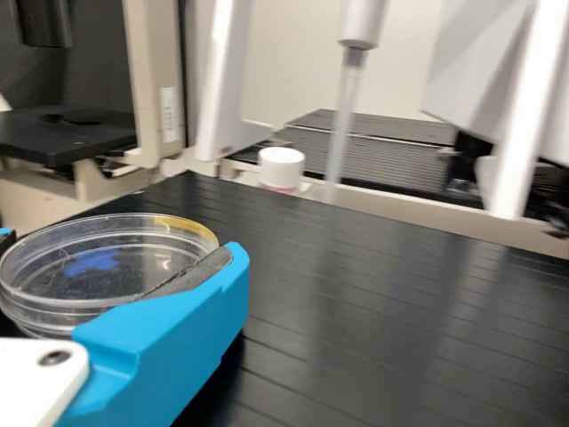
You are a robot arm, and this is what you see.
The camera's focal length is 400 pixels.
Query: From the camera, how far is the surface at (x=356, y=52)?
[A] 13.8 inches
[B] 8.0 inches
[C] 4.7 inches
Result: [A]
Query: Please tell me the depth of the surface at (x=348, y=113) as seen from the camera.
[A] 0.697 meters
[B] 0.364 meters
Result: [B]
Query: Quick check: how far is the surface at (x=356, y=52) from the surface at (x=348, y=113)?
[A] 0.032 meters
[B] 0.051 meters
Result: [B]
